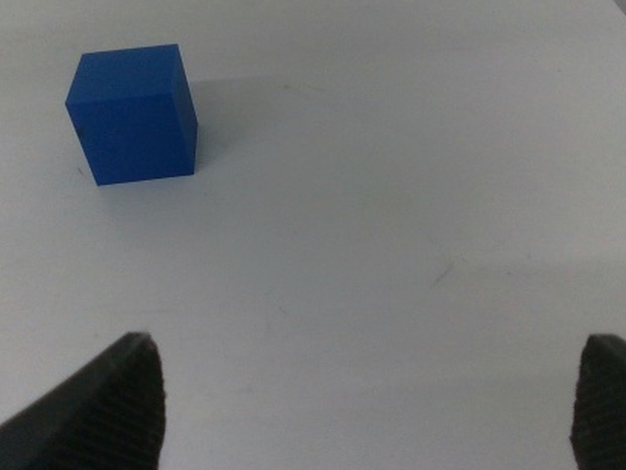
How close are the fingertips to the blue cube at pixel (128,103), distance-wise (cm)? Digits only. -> 25.5
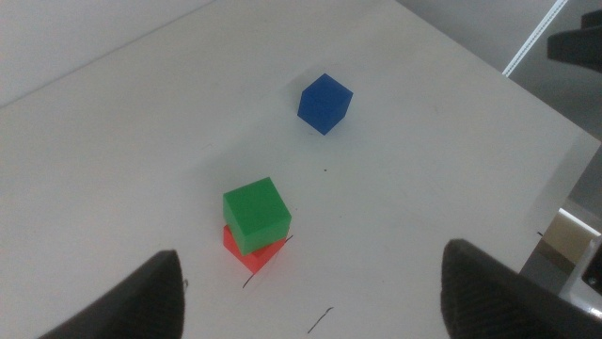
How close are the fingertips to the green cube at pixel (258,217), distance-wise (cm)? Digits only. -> 29.2
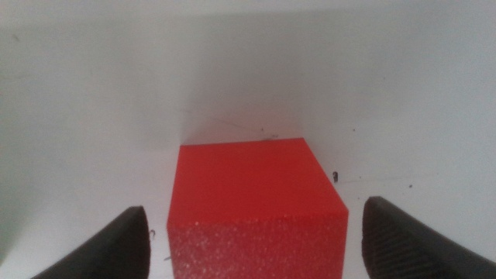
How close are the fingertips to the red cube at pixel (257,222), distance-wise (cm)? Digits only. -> 2.7
